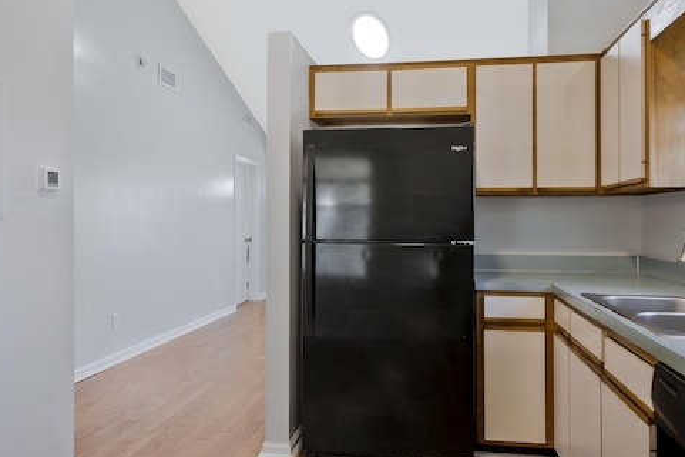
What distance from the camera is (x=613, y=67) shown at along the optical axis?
7.50 feet

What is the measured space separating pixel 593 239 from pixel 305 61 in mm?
1976

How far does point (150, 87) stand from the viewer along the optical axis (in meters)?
4.44

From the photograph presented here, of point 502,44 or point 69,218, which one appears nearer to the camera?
point 69,218

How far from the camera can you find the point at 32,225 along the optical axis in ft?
6.89

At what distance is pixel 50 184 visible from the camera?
2178 millimetres

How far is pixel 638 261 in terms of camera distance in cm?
266

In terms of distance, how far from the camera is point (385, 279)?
7.49 feet

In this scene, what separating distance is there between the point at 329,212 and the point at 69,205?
4.01ft

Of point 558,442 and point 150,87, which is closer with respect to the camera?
point 558,442

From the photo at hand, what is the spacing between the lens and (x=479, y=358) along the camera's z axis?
7.73 feet

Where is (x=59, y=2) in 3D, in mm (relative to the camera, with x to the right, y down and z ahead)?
(-1280, -1027, 2239)

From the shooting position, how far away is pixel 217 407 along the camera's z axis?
313 centimetres

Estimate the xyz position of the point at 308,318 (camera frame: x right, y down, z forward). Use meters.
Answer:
(-0.16, 0.44, 2.36)

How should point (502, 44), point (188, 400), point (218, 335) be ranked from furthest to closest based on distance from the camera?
1. point (218, 335)
2. point (502, 44)
3. point (188, 400)

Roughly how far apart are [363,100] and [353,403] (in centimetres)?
163

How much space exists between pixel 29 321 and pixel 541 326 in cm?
230

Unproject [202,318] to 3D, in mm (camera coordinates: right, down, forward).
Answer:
(-1566, 1014, 5480)

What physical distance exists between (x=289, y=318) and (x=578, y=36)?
236 cm

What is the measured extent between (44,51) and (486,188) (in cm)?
223

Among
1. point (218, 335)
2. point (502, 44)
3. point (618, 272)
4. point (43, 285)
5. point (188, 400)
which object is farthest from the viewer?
point (218, 335)

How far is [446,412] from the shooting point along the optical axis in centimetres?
222

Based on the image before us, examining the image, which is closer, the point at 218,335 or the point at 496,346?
the point at 496,346
